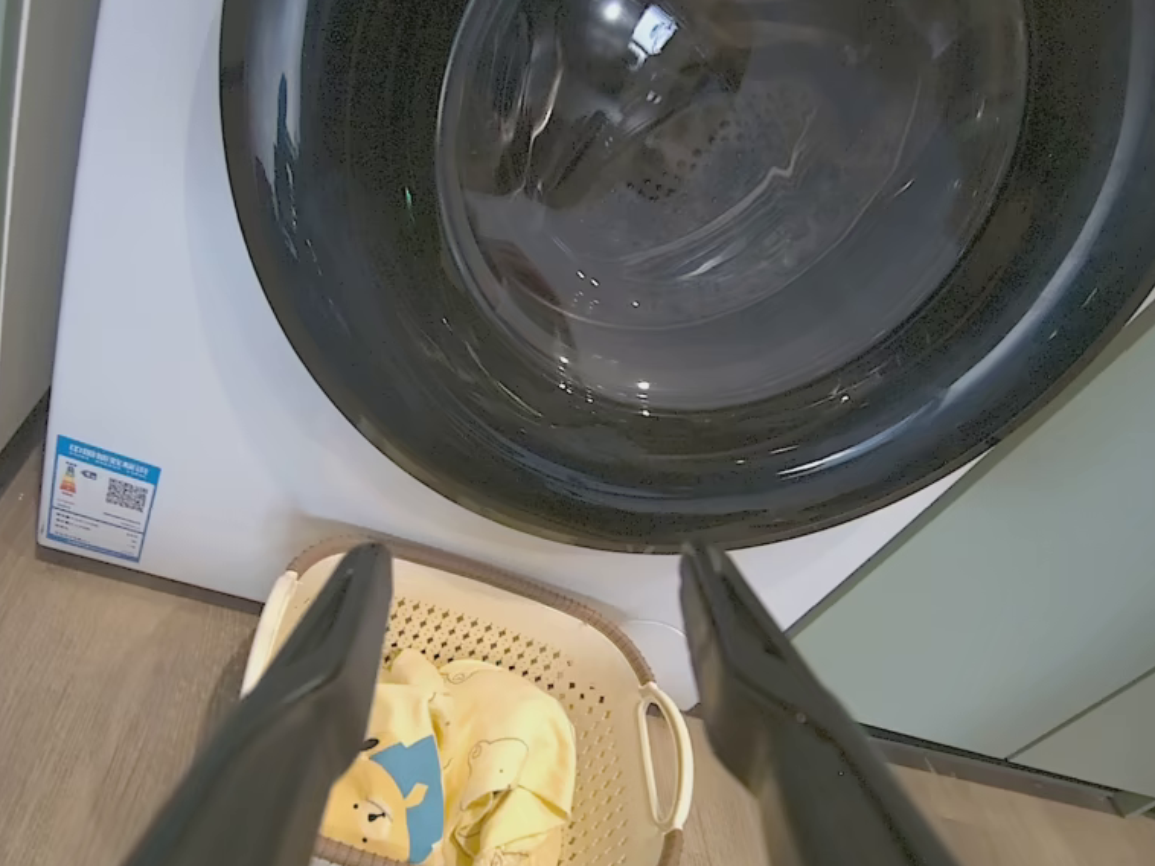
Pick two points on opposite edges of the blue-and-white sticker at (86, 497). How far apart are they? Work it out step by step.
Real span ≈ 7.2 cm
Edge pixels: (49, 489), (150, 512)
Span in pixels = √((150 - 49)² + (512 - 489)²) = 104 px
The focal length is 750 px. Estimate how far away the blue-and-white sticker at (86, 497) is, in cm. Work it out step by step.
Depth = focal length · real span / span in pixels = 750 · 7.2 / 104 = 51.9 cm
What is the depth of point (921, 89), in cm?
37.0
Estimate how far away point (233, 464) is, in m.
0.52
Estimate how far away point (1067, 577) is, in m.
0.63
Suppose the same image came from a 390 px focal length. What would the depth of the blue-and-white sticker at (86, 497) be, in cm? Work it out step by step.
Depth = focal length · real span / span in pixels = 390 · 7.2 / 104 = 27.0 cm
